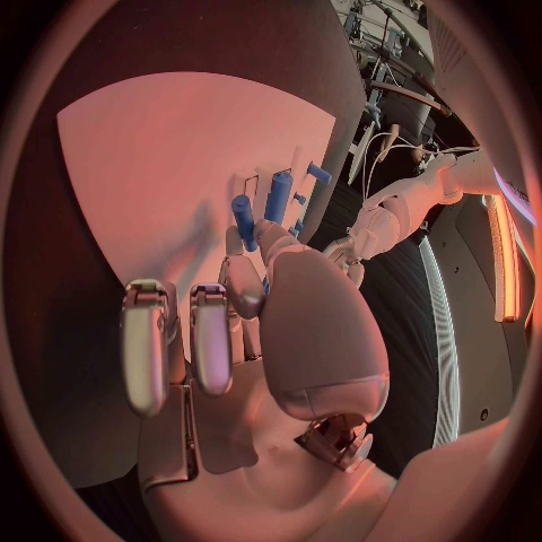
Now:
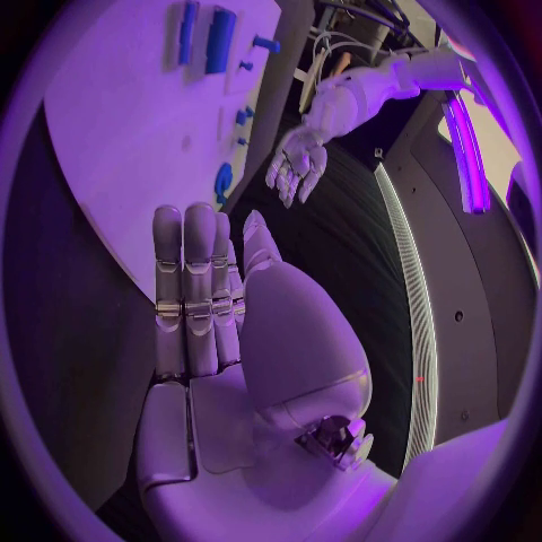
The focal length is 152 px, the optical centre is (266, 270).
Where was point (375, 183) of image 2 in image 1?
[419, 257]
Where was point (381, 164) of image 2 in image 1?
[426, 237]
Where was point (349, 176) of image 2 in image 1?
[393, 252]
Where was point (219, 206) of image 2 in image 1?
hidden
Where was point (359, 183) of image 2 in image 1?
[403, 260]
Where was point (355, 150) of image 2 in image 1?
hidden
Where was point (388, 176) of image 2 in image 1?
[433, 251]
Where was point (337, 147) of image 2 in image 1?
hidden
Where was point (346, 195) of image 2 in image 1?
[387, 275]
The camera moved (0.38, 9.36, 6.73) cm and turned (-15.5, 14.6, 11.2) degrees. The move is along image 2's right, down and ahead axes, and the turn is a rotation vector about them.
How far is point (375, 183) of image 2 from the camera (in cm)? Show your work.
Same point in image 1: (419, 257)
Lens distortion: too large to triangulate
Depth by eye ≈ 230.5 cm
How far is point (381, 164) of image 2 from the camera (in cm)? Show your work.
Same point in image 1: (426, 237)
Lens distortion: too large to triangulate
Depth by eye ≈ 235.1 cm
